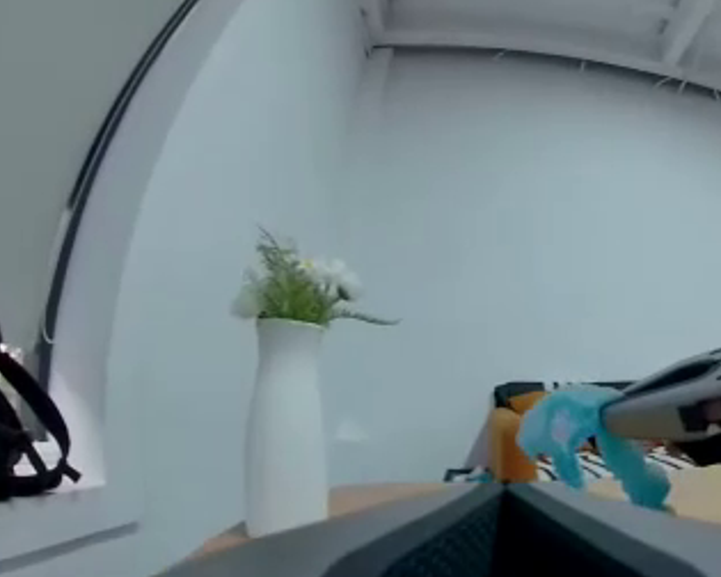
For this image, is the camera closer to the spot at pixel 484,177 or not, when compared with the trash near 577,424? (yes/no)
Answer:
No
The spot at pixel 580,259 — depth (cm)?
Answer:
It's 145.2 cm away.
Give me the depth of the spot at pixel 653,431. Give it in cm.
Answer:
Looks like 14.5 cm.
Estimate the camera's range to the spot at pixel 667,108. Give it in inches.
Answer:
It's roughly 60.5 in from the lens.
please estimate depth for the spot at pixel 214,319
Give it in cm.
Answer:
Its depth is about 102.7 cm.
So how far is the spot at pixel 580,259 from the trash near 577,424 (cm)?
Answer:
Roughly 157.7 cm in a straight line.
